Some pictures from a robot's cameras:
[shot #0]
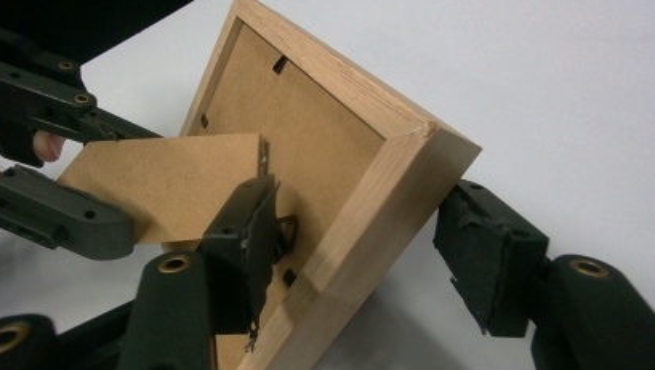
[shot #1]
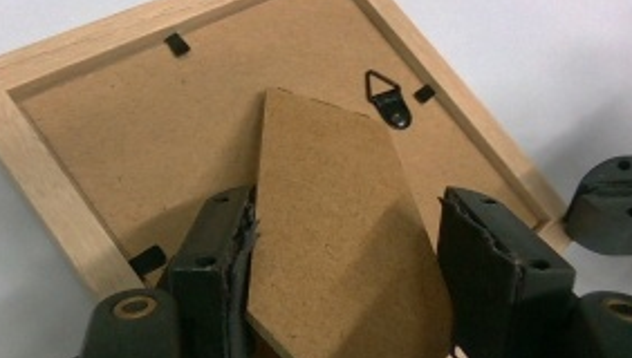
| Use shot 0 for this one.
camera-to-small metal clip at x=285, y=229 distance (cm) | 11.4 |
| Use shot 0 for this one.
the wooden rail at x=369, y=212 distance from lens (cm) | 8.6 |
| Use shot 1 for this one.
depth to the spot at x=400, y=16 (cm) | 15.7 |
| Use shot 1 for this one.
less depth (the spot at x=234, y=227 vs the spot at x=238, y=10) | spot at x=234, y=227 |
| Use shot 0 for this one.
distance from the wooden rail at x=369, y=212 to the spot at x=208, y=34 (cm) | 34.4 |
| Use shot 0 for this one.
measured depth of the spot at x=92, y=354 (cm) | 6.1 |
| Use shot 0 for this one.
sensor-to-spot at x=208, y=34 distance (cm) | 35.8 |
